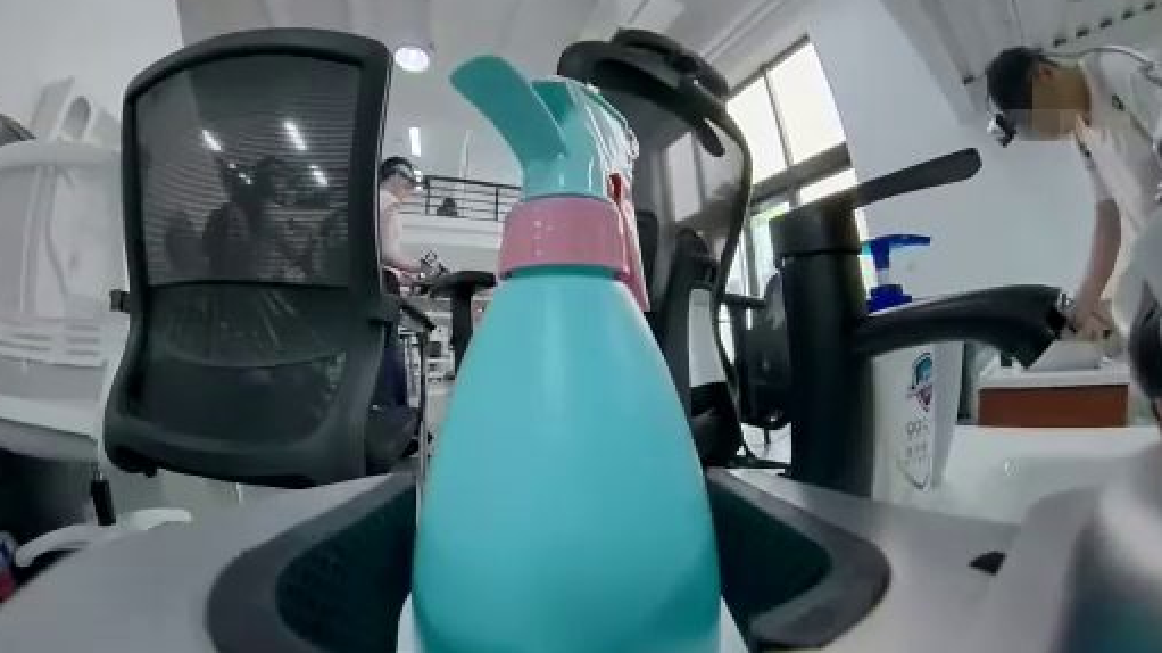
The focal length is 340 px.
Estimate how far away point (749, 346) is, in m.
1.009
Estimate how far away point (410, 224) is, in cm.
540.5
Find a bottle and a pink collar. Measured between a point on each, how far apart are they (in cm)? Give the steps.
Bottle: at (567, 526), depth ≈ 5.5 cm
Pink collar: at (571, 242), depth ≈ 7.8 cm
Offset in the image plane ≈ 5.4 cm
Depth offset = 7.8 - 5.5 = 2.3 cm
Straight-line distance = √(offset in the image plane² + depth offset²) = √(5.4² + 2.3²) = 5.9 cm
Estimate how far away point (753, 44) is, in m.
3.656
